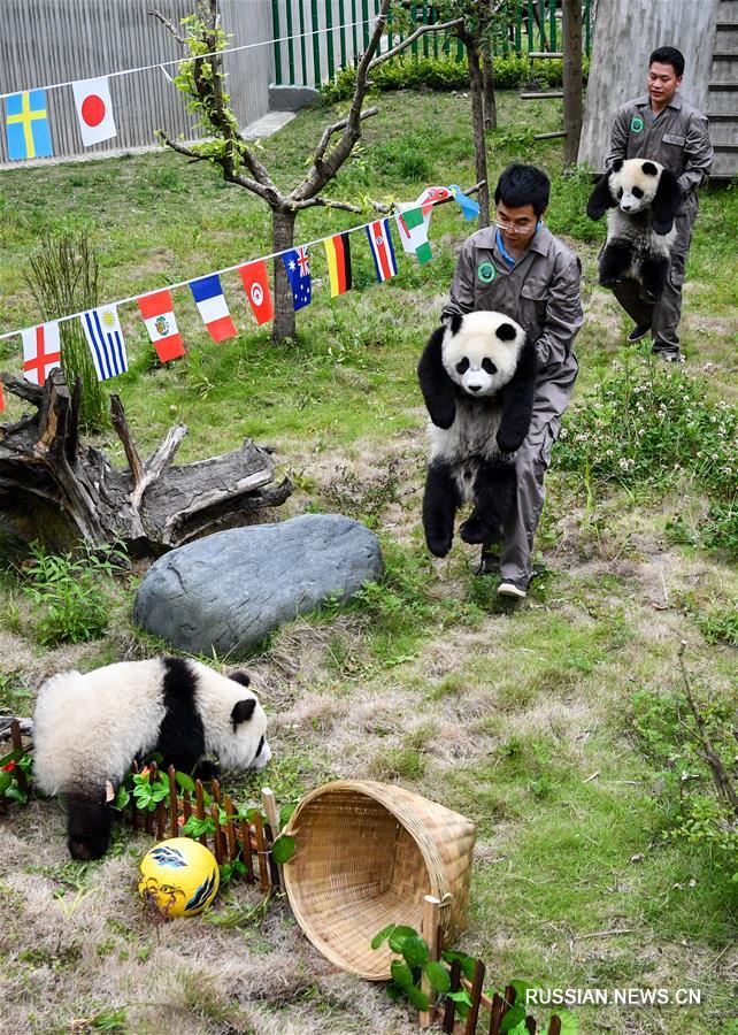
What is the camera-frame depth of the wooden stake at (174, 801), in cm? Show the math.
Edges: (171, 767), (175, 837)
Real size across the line of sight ≈ 23.3 cm
Size in pixels = √((175 − 171)² + (837 − 767)²) = 70 px
Focal length ≈ 1130 px
Distance = focal length × real size ÷ size in pixels = 1130 × 23.3 ÷ 70 = 376.1 cm
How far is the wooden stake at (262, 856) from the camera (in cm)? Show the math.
Edges: (260, 813), (266, 892)
Real size across the line of sight ≈ 25.1 cm
Size in pixels = √((266 − 260)² + (892 − 813)²) = 79 px
Distance = focal length × real size ÷ size in pixels = 1130 × 25.1 ÷ 79 = 359.0 cm
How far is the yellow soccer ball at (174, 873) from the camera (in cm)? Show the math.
Edges: (138, 878), (220, 877)
Real size across the line of sight ≈ 25.2 cm
Size in pixels = √((220 − 138)² + (878 − 877)²) = 82 px
Distance = focal length × real size ÷ size in pixels = 1130 × 25.2 ÷ 82 = 347.3 cm
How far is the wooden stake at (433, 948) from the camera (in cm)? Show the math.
Edges: (431, 895), (428, 1027)
Real size across the line of sight ≈ 36.4 cm
Size in pixels = √((431 − 428)² + (1027 − 895)²) = 132 px
Distance = focal length × real size ÷ size in pixels = 1130 × 36.4 ÷ 132 = 311.6 cm
